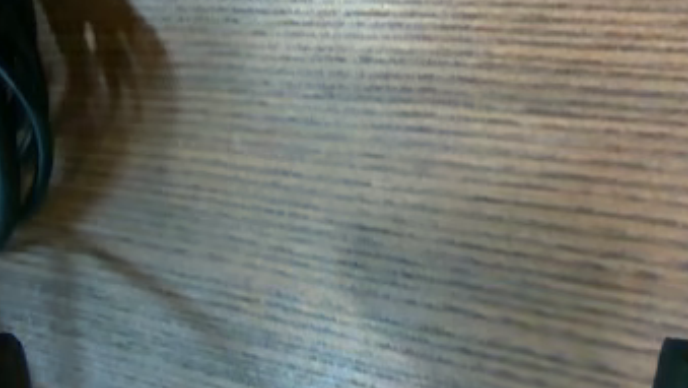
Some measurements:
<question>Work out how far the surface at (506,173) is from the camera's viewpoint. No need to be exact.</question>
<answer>It's roughly 0.12 metres from the lens.</answer>
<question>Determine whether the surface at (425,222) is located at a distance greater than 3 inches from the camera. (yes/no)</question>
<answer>Yes</answer>
